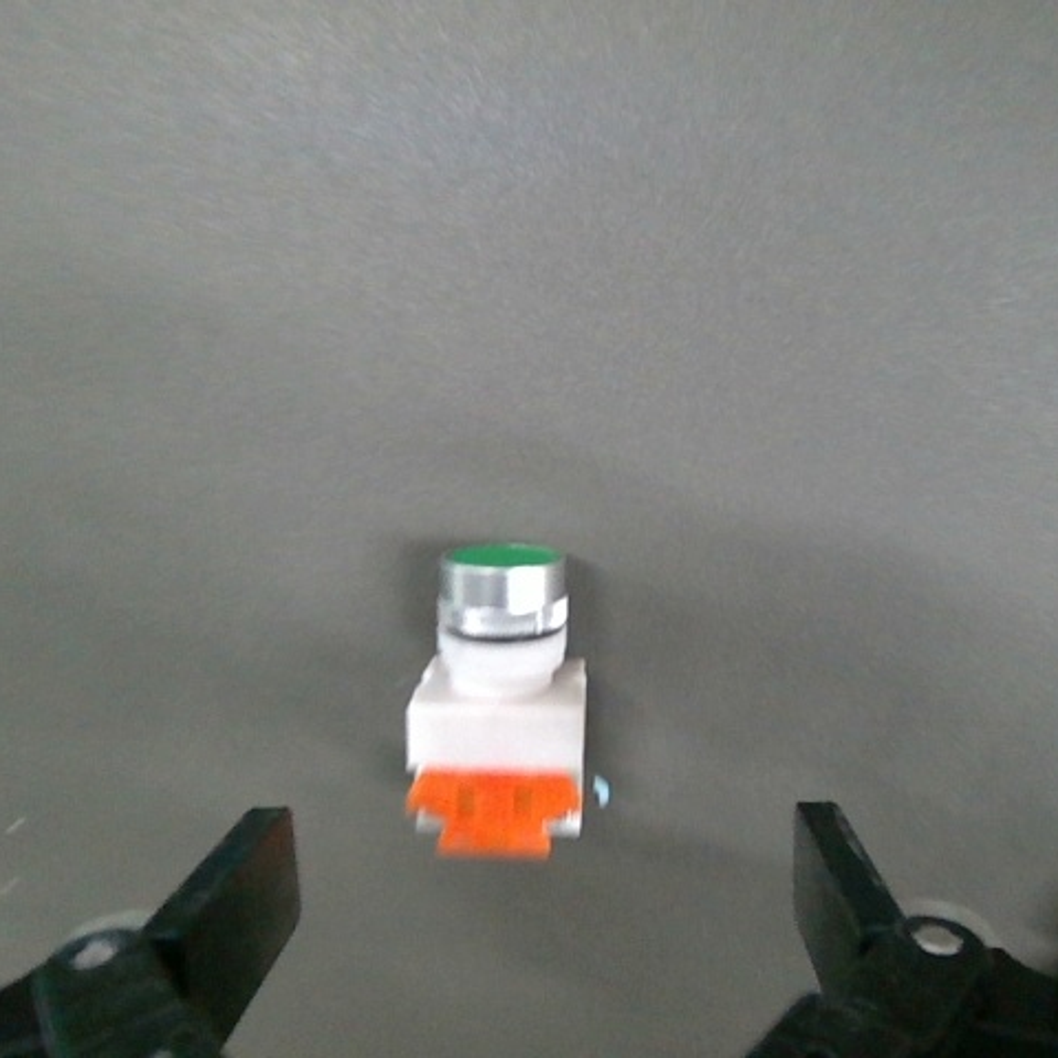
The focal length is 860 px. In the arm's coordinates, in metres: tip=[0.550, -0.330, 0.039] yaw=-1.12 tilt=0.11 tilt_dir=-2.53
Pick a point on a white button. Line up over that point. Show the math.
White button: at (497, 699)
Where the gripper would land: (551, 816)
Error right in the image: about -0.011 m
Error up in the image: about 0.026 m
Image right, in the arm's axes = (cos(yaw), sin(yaw)) = (cos(-1.12), sin(-1.12)) = (0.436, -0.900)
Image up, in the arm's axes = (-sin(yaw), cos(yaw)) = (0.900, 0.436)
Move = error right * image right + error up * image up = -0.011 * (0.436, -0.900) + 0.026 * (0.900, 0.436) = (0.019, 0.021) m
Goal = tip + move = (0.550, -0.330) + (0.019, 0.021) = (0.569, -0.309) m
Length of the move = sqrt(0.019^2 + 0.021^2) = 0.028 m
Lined up before the move (within 0.02 m)? 0.028 >= 0.02, so no
